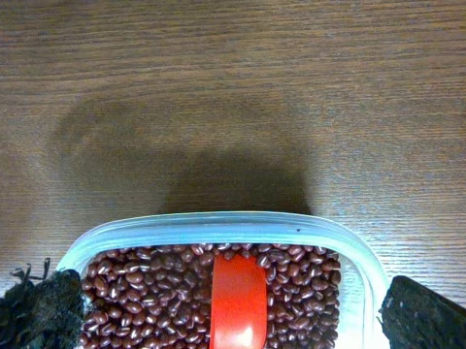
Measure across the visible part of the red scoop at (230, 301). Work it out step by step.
Physical span ≈ 2.8 cm
Edges: (211, 301), (265, 303)
Span in the image = √((265 − 211)² + (303 − 301)²) = 54 px
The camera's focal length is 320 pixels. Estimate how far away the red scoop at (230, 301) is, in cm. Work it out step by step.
Depth = focal length × physical span ÷ span in the image = 320 × 2.8 ÷ 54 = 16.6 cm
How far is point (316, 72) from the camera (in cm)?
19.4
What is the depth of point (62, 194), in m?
0.218
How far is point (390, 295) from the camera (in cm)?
9.3
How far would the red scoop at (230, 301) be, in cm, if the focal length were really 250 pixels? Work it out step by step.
Depth = focal length × physical span ÷ span in the image = 250 × 2.8 ÷ 54 = 13.0 cm
